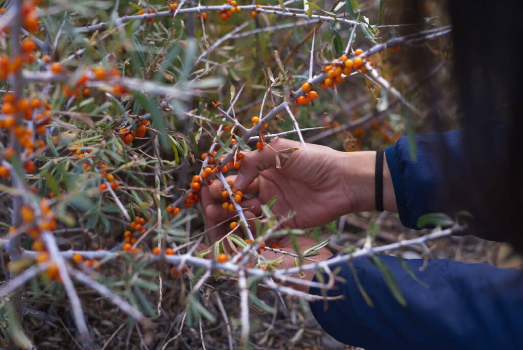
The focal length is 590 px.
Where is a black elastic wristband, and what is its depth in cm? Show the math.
Position in the image: (379, 180)
Opposite edges: (379, 150), (379, 211)
Apparent size = 211 - 150 = 61 px
Actual size ~ 5.7 cm
Depth = focal length * actual size / apparent size = 590 * 5.7 / 61 = 55.1 cm
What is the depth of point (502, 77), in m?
0.360
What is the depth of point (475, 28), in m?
0.358
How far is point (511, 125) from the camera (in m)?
0.372
